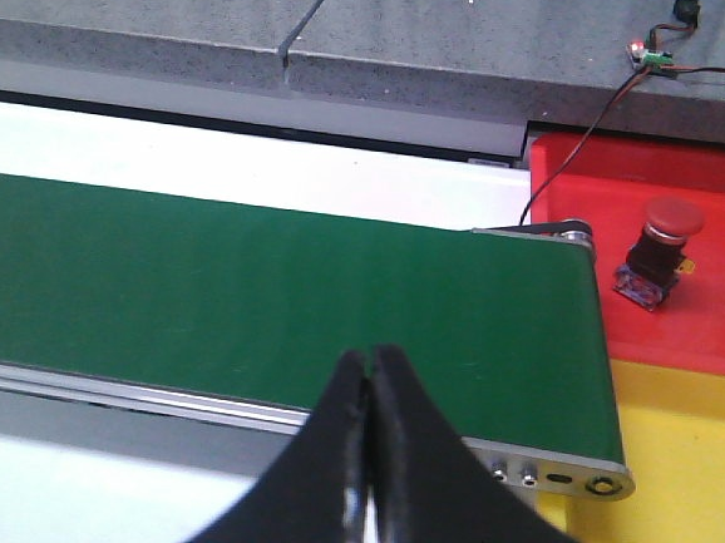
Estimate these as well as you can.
In this gripper camera view, is the red mushroom-cap button too wide to fit between fingers that open to 6cm? Reply YES or NO.
=> NO
with the red mushroom-cap button as reference, is the red plastic tray at (695, 332) up or down in the image
=> down
camera fixed. does the red mushroom-cap button move left or right to get centred horizontally?
=> left
